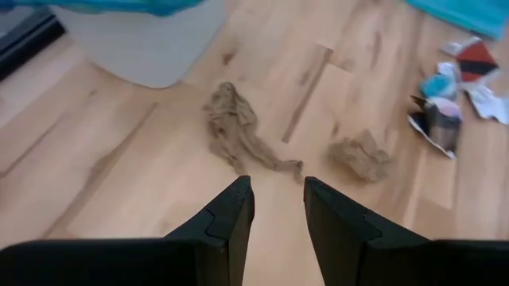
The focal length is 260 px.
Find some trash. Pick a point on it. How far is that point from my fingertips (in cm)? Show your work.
Where the fingertips would meet: at (280, 191), depth ≈ 11.0 cm
Trash: at (355, 153), depth ≈ 34.4 cm
Ahead = object depth - fingertip depth = 34.4 - 11.0 = 23.4 cm
Right of the fingertips ≈ 12.2 cm
Down from the fingertips ≈ -0.9 cm
Total distance = √(ahead² + right² + down²) = √(23.4² + 12.2² + (-0.9)²) = 26.4 cm
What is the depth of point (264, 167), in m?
0.319
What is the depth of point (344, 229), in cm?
6.9
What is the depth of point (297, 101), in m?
0.368
